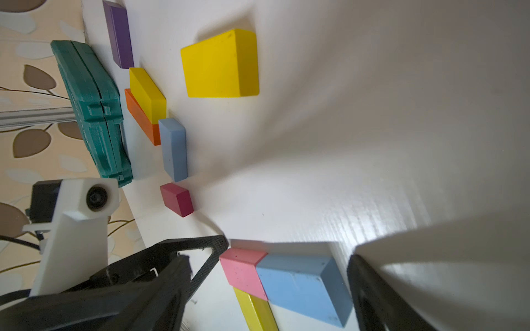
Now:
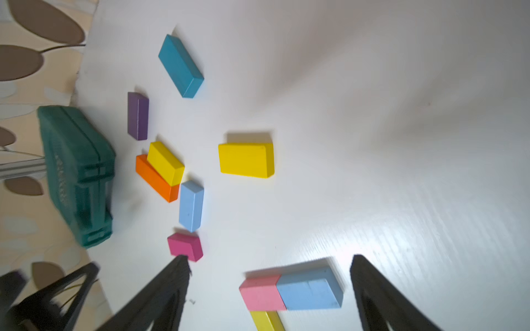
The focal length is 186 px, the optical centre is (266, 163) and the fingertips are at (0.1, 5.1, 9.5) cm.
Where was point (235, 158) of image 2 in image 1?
[201, 66]
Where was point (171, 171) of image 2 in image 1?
[148, 103]
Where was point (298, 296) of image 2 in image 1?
[283, 289]
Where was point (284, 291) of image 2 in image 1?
[265, 277]
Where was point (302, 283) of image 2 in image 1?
[286, 273]
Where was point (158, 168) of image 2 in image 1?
[140, 101]
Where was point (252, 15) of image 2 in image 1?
out of view
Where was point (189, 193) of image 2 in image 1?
[166, 132]
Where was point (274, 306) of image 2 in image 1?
[256, 291]
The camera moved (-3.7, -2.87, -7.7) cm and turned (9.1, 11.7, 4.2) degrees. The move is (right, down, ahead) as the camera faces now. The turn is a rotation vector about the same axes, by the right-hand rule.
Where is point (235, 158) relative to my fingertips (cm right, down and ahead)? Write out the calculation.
Match in image 1: (201, 66)
Lens distortion: small
Corrected for the turn = (201, 66) rotated by (-9.1, -11.7, -4.2) degrees = (154, 100)
Shift in x = 154 - 235 = -81 px
Pixels from centre = 154 - 266 = -112 px
Depth = (focal length * move right - pixels from centre * move ahead) / shift = (186 * (-3.7) - (-112) * (-7.7)) / (-81) = (-688.2 - 862.4) / (-81) = -1550.6 / (-81) = 19.1 cm
Right of the camera = (x - centre x) * depth / focal length = (235 - 266) * 19.1 / 186 = -3.2 cm
Down from the camera = (y - centre y) * depth / focal length = (158 - 163) * 19.1 / 186 = -0.5 cm
From the fingertips = (right, down, depth) - fingertips = (-3.2, -0.5, 19.1) - (0.1, 5.1, 9.5) = (-3.3, -5.6, 9.6) cm
Is that point where the fingertips would close? no
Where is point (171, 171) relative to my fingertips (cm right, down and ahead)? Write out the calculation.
Match in image 1: (148, 103)
Lens distortion: small
Corrected for the turn = (148, 103) rotated by (-9.1, -11.7, -4.2) degrees = (88, 138)
Shift in x = 88 - 171 = -83 px
Pixels from centre = 88 - 266 = -178 px
Depth = (focal length * move right - pixels from centre * move ahead) / shift = (186 * (-3.7) - (-178) * (-7.7)) / (-83) = (-688.2 - 1370.6) / (-83) = -2058.8 / (-83) = 24.8 cm
Right of the camera: about -12.7 cm
Down from the camera: about 0.9 cm
From the fingertips = (right, down, depth) - fingertips = (-12.7, 0.9, 24.8) - (0.1, 5.1, 9.5) = (-12.8, -4.2, 15.3) cm
Is that point where the fingertips would close? no
